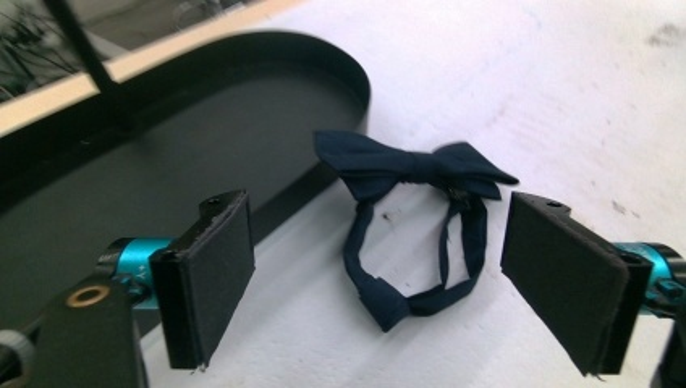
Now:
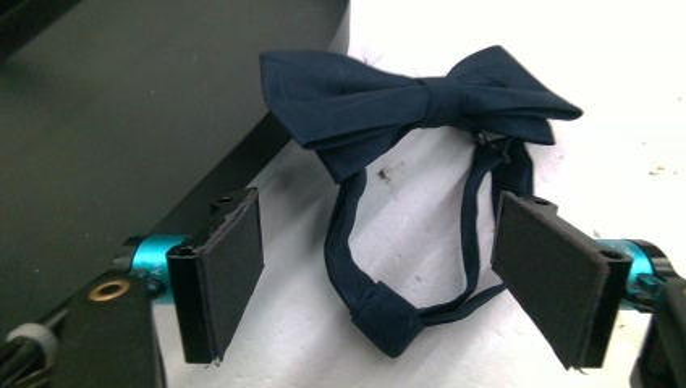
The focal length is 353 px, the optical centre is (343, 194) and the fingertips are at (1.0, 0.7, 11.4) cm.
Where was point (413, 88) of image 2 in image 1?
[405, 155]
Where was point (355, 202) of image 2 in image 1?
[365, 225]
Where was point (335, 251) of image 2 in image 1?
[350, 253]
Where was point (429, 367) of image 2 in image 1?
[414, 347]
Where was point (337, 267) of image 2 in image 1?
[351, 263]
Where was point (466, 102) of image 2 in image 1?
[439, 166]
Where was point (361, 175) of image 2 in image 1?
[370, 208]
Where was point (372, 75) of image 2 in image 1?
[380, 146]
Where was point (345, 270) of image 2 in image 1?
[356, 269]
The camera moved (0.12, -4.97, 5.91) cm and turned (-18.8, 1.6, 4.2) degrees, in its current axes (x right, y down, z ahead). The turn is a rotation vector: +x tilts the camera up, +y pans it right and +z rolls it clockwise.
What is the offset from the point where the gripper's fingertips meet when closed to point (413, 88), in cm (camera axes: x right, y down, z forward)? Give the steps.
Match in image 1: (405, 155)
Lens distortion: small
With the camera's turn undone = (405, 155) rotated by (18.8, -1.6, -4.2) degrees = (393, 24)
Disparity in y = 24 - 88 = -64 px
Pixels from centre = 24 - 194 = -170 px
Depth = (focal length × move down - pixels from centre × move ahead) / disparity = (353 × (-4.97) - (-170) × 5.91) / (-64) = (-1754.41 - (-1004.7)) / (-64) = -749.71 / (-64) = 11.7 cm
Right of the camera = (x - centre x) × depth / focal length = (413 - 343) × 11.7 / 353 = 2.3 cm
Down from the camera = (y - centre y) × depth / focal length = (88 - 194) × 11.7 / 353 = -3.5 cm
From the fingertips = (right, down, depth) - fingertips = (2.3, -3.5, 11.7) - (1.0, 0.7, 11.4) = (1.3, -4.2, 0.3) cm
Would the fingertips close on that exact spot? no
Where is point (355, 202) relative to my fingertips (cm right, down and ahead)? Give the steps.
Match in image 1: (365, 225)
Lens distortion: small
With the camera's turn undone = (365, 225) rotated by (18.8, -1.6, -4.2) degrees = (353, 106)
Disparity in y = 106 - 202 = -96 px
Pixels from centre = 106 - 194 = -88 px
Depth = (focal length × move down - pixels from centre × move ahead) / disparity = (353 × (-4.97) - (-88) × 5.91) / (-96) = (-1754.41 - (-520.08)) / (-96) = -1234.33 / (-96) = 12.9 cm
Right of the camera = (x - centre x) × depth / focal length = (355 - 343) × 12.9 / 353 = 0.4 cm
Down from the camera = (y - centre y) × depth / focal length = (202 - 194) × 12.9 / 353 = 0.3 cm
From the fingertips = (right, down, depth) - fingertips = (0.4, 0.3, 12.9) - (1.0, 0.7, 11.4) = (-0.6, -0.4, 1.5) cm
Would the fingertips close on that exact spot? no
